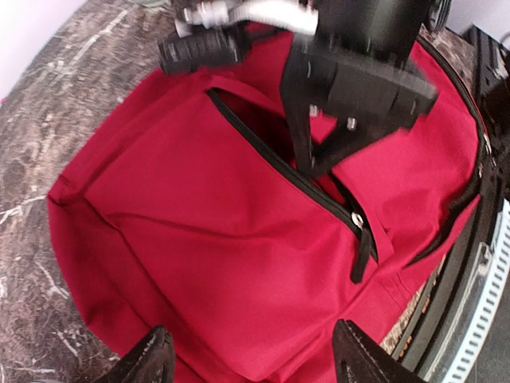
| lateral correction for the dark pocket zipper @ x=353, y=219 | Right. |
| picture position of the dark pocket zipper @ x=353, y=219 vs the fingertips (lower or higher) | Higher. |
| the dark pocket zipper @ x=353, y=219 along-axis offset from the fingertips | 11 centimeters. |
